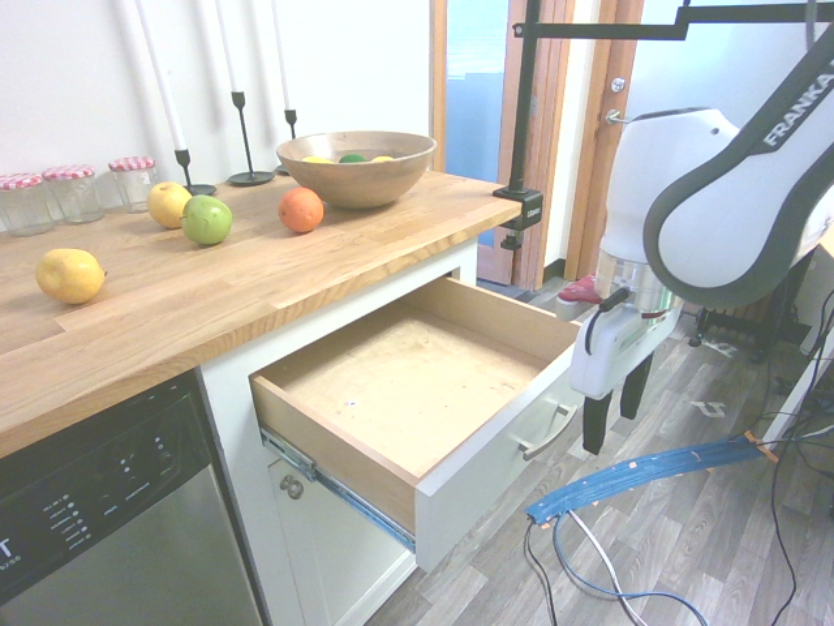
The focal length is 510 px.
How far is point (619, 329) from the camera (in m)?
0.465
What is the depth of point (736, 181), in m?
0.330
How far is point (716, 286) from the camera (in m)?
0.350
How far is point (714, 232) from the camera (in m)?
0.338
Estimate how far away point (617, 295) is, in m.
0.481
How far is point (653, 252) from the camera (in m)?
0.380
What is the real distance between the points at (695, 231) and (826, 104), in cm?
9.6
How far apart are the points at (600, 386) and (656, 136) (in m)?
0.225
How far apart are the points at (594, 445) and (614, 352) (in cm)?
14.0
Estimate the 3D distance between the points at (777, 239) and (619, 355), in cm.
18.8
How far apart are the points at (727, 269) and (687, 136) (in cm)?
14.5
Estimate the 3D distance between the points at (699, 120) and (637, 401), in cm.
32.5
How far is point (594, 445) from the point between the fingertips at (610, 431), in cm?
5.0
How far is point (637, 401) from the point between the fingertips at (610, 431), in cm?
5.1
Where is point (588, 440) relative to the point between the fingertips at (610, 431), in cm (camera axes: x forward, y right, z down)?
-3.5, -3.8, 0.2
